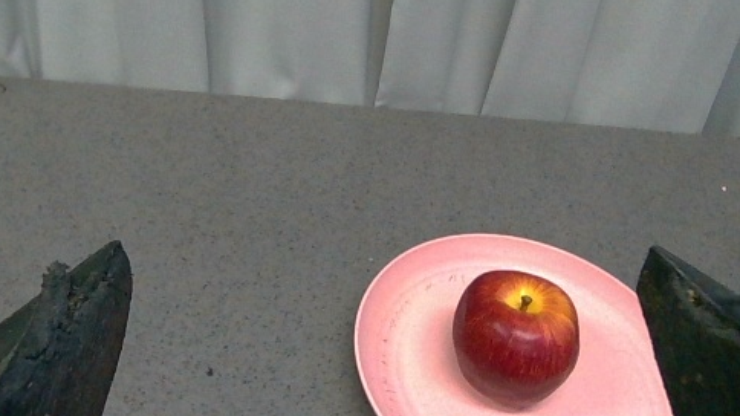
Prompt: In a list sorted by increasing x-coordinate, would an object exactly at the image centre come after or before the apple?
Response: before

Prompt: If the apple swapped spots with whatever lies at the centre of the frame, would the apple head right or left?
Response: left

